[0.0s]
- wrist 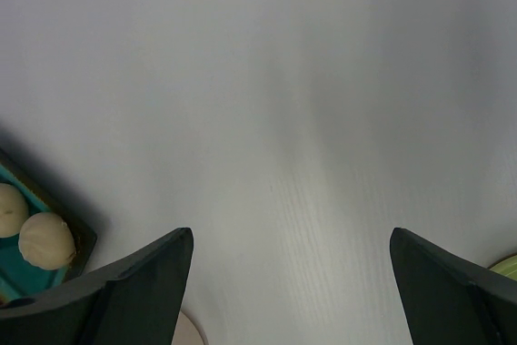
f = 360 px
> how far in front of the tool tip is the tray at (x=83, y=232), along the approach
4.3 inches
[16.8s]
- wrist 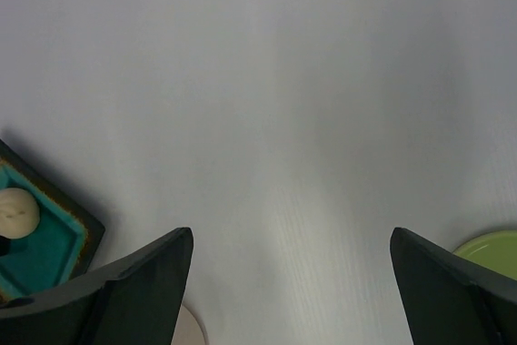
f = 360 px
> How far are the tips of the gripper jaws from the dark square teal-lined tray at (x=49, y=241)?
15.8 inches
